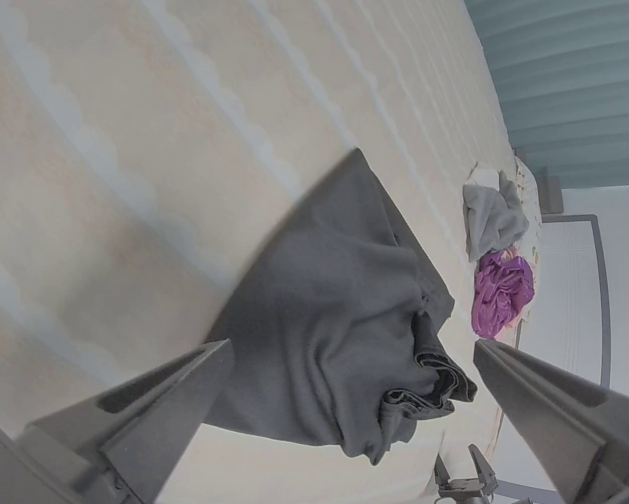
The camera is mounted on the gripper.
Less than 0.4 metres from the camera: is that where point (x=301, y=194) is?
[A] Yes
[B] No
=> [A]
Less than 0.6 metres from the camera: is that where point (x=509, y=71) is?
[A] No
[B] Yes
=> [A]
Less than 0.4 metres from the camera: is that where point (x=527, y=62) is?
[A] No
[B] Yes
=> [A]
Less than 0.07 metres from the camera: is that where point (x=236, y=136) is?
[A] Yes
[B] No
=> [B]
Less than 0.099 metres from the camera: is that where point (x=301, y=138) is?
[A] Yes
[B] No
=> [B]
